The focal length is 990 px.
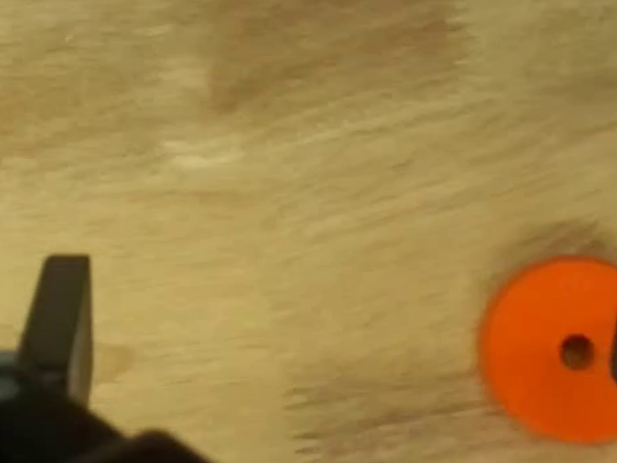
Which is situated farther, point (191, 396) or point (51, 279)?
point (191, 396)

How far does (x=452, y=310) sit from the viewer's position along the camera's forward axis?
8.78 inches

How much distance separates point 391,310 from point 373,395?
1.9 centimetres

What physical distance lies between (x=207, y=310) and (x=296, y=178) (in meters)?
0.036

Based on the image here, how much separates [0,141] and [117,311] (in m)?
0.050

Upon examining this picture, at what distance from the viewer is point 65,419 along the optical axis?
0.351 ft

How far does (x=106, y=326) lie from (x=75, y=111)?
0.170 feet

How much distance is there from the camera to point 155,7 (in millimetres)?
229

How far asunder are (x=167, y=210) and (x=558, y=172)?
0.087m

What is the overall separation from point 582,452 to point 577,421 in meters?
0.011

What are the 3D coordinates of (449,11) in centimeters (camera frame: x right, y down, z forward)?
(3.1, -4.9, 22.4)

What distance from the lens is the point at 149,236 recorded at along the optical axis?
228 millimetres

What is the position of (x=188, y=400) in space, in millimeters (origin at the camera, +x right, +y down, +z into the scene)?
(-28, 39, 227)

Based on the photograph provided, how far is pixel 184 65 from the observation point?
0.228 m

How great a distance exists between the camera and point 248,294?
0.743ft

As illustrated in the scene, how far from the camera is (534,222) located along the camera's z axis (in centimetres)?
22.2

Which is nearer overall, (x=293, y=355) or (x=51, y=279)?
(x=51, y=279)

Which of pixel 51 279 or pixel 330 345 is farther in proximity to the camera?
pixel 330 345

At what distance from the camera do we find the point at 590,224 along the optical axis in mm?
221

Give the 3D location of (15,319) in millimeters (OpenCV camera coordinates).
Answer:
(-70, 21, 230)

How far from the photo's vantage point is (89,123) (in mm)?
230
